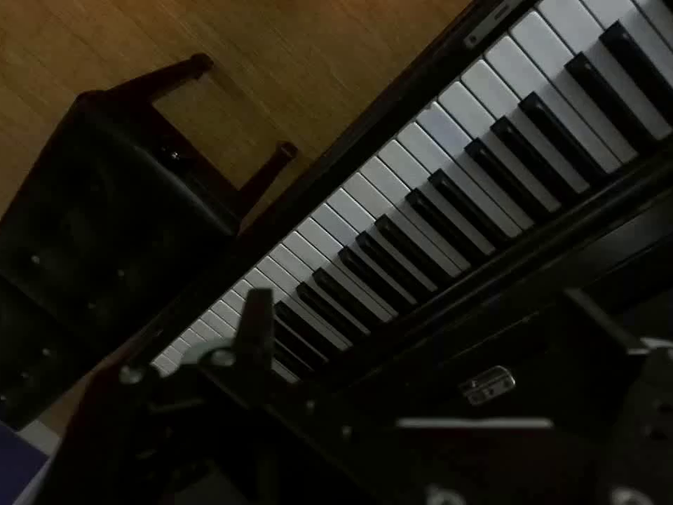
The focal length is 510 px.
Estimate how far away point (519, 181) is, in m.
0.446
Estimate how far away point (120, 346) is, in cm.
114.2
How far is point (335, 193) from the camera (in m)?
0.498
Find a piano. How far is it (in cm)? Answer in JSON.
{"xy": [572, 100], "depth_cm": 40.3}
